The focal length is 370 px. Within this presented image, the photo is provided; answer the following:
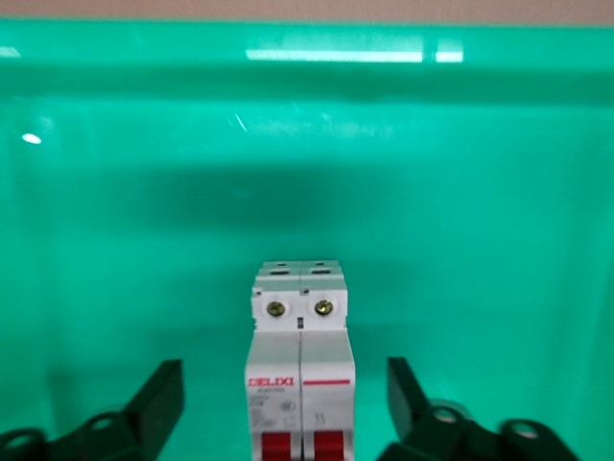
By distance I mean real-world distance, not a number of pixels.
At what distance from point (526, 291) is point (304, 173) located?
122 mm

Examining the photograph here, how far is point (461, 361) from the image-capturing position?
7.48 inches

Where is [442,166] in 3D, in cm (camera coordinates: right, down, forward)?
(6.0, -2.9, 16.6)

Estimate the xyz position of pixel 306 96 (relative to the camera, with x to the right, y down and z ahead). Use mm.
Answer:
(-1, -57, 155)

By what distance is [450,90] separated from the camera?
0.15m

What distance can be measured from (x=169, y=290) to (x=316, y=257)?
0.241 ft

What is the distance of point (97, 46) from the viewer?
0.14 metres

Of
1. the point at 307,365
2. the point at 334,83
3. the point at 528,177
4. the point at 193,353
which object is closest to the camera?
the point at 307,365

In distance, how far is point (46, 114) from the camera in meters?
0.16

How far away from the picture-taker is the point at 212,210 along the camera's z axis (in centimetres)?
17.1

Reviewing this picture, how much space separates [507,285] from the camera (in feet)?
0.59

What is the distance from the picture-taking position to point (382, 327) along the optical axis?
0.18 m

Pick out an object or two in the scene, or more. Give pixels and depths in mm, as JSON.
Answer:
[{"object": "white-grey circuit breaker", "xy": [300, 370], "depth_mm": 122}, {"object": "green plastic tray", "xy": [460, 192], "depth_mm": 169}]

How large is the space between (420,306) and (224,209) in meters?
0.11

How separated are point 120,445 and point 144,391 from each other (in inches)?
1.32

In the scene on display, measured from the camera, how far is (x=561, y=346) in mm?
188

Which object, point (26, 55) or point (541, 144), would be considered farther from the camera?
point (541, 144)

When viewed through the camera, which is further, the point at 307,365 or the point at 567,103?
the point at 567,103
